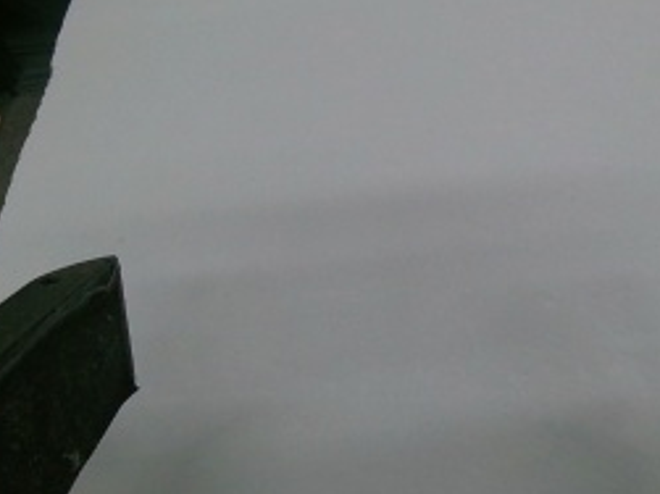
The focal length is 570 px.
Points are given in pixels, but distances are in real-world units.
Find the distance between pixel (374, 208) and pixel (366, 135). -> Roughly 3.0 cm.
distance pixel (209, 292) and pixel (169, 61) -> Roughly 10.3 cm.
how far is pixel (185, 403) from pixel (485, 153) in real life -> Roughly 10.6 cm.
Please compare pixel (485, 153) and pixel (169, 61) and say which is nearer to the camera. -> Pixel (485, 153).
Which one is more in the foreground, pixel (209, 292) or pixel (366, 135)? -> Pixel (209, 292).
